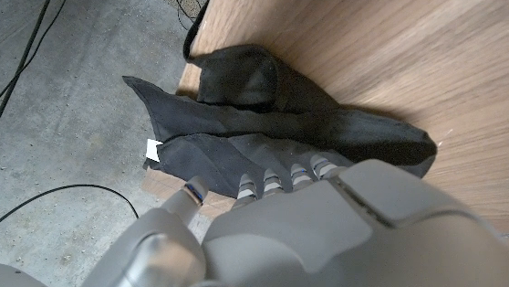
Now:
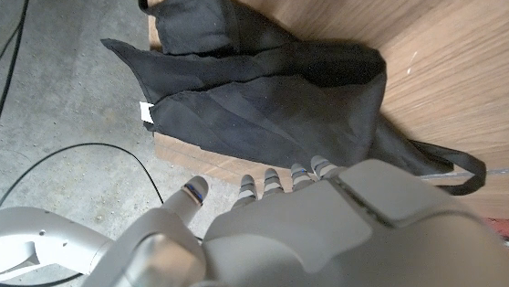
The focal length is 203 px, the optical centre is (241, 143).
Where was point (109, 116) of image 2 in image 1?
[94, 141]
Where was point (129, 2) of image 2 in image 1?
[131, 32]
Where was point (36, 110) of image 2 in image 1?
[12, 129]
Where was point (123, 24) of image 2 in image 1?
[122, 51]
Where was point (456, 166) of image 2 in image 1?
hidden
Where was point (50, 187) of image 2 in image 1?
[12, 219]
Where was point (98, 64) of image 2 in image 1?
[91, 87]
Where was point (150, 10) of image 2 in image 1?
[193, 60]
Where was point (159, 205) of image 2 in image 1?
hidden
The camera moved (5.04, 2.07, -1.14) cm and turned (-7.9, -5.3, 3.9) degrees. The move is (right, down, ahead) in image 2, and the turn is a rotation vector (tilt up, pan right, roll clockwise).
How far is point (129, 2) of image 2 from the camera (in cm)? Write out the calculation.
Match in image 1: (131, 32)
Lens distortion: small, but non-square pixels can throw off triangulation
Estimated depth ≈ 92.1 cm
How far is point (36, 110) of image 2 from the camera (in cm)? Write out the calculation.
Match in image 1: (12, 129)
Lens distortion: small
With the camera's turn undone = (12, 129) rotated by (7.9, 5.3, -3.9) degrees = (47, 117)
Shift in x = 47 - 36 = 11 px
Pixels from centre = 47 - 241 = -194 px
Depth = (focal length · move right - pixels from centre · move ahead) / shift = (203 · 5.04 - (-194) · (-1.14)) / 11 = (1023.12 - 221.16) / 11 = 801.96 / 11 = 72.9 cm
